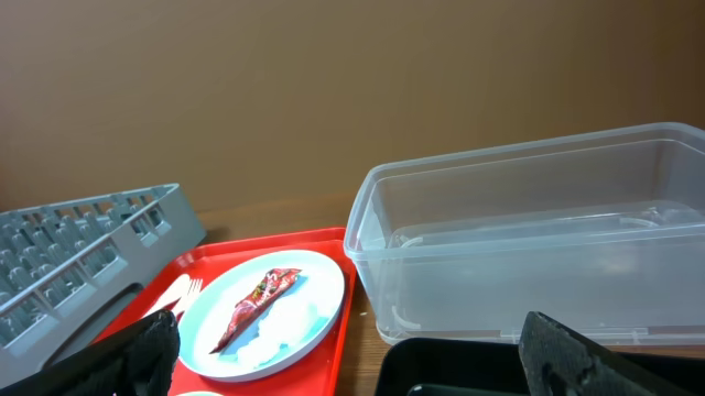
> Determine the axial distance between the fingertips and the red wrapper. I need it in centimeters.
~27.6 cm
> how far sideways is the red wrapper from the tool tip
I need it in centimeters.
left by 8.4 cm
